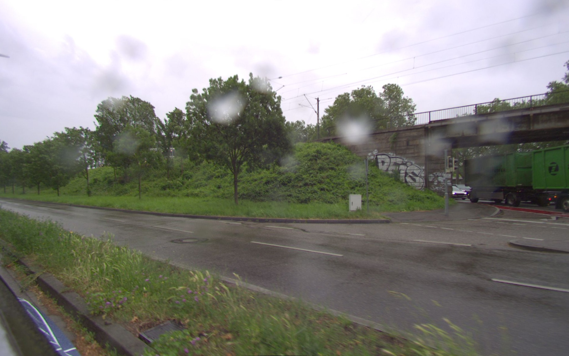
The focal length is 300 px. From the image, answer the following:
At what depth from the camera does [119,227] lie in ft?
39.3

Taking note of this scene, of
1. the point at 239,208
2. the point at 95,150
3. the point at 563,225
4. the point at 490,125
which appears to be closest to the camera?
the point at 563,225

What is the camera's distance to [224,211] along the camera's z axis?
16.8m

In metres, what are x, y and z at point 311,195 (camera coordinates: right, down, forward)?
(2.20, 1.29, 20.92)

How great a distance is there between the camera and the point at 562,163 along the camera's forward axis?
17187 mm

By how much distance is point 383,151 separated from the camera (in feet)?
87.5

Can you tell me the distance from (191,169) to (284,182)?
1946 centimetres

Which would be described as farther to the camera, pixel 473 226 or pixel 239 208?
pixel 239 208

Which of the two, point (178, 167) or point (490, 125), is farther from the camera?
point (178, 167)

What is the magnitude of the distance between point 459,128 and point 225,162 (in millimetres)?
18754

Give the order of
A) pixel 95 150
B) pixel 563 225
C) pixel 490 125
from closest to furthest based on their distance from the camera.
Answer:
pixel 563 225 → pixel 490 125 → pixel 95 150

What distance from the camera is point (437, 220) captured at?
49.5ft

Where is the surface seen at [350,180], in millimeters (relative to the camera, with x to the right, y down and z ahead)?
(5393, 293, 22790)

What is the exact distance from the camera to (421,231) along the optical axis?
427 inches

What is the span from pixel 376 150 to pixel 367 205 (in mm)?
10513

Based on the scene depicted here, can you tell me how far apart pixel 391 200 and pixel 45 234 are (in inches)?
709

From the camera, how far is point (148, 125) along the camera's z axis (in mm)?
47335

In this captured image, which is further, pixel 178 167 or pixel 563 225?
pixel 178 167

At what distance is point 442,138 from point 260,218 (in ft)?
59.6

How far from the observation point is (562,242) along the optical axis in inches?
311

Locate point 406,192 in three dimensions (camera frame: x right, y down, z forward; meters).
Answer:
(9.14, 1.06, 21.45)

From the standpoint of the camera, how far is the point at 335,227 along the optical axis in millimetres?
11770

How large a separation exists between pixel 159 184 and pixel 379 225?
31566 millimetres
